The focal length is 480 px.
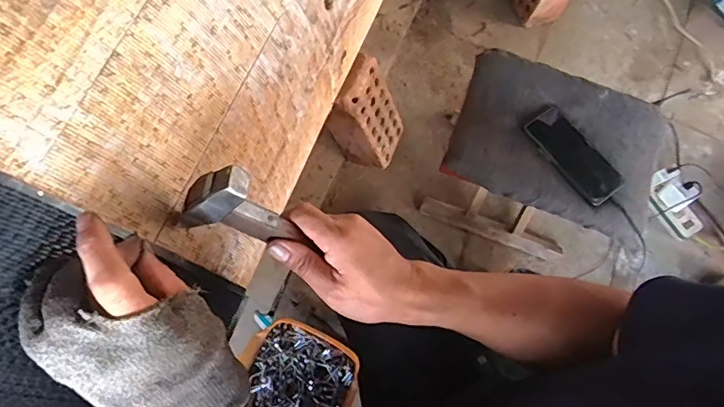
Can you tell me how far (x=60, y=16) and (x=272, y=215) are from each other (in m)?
0.196

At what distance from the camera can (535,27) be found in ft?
3.662

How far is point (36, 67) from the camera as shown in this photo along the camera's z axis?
0.310 metres

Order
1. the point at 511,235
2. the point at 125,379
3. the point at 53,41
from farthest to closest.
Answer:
the point at 511,235, the point at 53,41, the point at 125,379

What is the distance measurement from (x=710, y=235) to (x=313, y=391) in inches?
36.11

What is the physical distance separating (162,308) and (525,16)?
109.5 centimetres

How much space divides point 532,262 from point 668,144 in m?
0.412

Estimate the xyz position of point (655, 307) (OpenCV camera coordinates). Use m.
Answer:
(0.226, 0.080, 0.370)

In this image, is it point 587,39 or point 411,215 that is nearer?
point 411,215

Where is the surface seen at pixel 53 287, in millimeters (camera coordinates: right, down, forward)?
(-182, 49, 284)

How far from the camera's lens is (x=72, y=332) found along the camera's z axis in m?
0.275

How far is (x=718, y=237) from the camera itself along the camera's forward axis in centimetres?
98.9

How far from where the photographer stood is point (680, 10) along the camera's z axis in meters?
1.135

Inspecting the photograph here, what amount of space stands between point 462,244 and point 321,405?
0.550 metres

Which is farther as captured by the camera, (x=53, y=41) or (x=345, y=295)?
(x=345, y=295)

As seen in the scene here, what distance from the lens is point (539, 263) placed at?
3.186ft

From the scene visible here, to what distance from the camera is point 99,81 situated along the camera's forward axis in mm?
333

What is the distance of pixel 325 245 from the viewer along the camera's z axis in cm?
39.2

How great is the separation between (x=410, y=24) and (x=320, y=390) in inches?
35.05

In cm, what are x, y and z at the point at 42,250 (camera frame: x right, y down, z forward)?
(-20.7, 3.1, 31.3)

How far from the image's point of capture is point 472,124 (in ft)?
2.496

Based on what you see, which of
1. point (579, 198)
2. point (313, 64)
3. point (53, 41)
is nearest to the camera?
point (53, 41)

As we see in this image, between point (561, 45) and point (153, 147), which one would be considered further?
point (561, 45)
